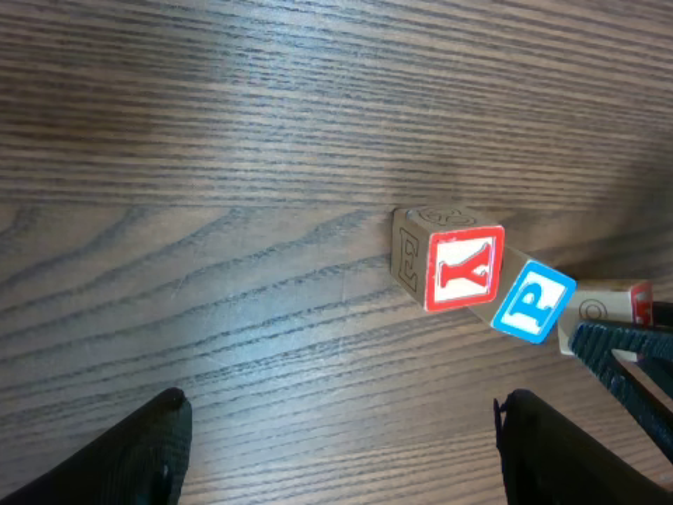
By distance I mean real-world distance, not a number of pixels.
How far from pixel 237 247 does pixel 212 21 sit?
0.074 metres

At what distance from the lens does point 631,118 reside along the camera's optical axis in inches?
7.71

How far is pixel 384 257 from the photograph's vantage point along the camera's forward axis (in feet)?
0.606

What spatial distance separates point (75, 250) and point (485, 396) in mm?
196

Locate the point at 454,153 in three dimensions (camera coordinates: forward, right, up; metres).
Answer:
(0.177, 0.046, 0.039)

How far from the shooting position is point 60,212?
14.5 centimetres

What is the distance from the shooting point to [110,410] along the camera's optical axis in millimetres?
174

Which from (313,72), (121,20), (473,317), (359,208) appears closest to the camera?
(121,20)

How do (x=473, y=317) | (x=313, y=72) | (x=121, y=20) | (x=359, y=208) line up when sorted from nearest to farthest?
(x=121, y=20) < (x=313, y=72) < (x=359, y=208) < (x=473, y=317)

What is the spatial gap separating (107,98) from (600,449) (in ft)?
0.492

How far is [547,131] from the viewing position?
0.609 feet

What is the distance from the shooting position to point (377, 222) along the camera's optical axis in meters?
0.178

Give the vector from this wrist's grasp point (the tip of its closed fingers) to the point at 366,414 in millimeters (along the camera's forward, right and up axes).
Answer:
(117, 14, -42)

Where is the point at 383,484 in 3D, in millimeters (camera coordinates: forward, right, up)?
(232, 24, -119)

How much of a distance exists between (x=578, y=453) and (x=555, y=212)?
15.7cm

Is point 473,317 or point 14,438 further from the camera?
point 473,317

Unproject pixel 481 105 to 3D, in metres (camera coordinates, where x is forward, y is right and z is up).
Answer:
(0.173, 0.055, 0.056)

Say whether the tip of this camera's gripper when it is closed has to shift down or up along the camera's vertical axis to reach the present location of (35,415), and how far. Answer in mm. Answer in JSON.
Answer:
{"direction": "down", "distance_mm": 26}

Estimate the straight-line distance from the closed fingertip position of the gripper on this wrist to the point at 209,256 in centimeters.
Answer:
8.8

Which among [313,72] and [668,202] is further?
[668,202]

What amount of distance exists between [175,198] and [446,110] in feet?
0.337

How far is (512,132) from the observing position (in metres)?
0.181

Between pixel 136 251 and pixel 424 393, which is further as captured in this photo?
pixel 424 393

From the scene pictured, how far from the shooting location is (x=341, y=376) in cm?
20.0

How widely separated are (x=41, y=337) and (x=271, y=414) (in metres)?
0.093

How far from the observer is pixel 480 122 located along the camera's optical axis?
17.6 cm

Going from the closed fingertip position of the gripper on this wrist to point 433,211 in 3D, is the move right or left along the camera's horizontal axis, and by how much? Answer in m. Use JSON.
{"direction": "right", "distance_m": 0.038}
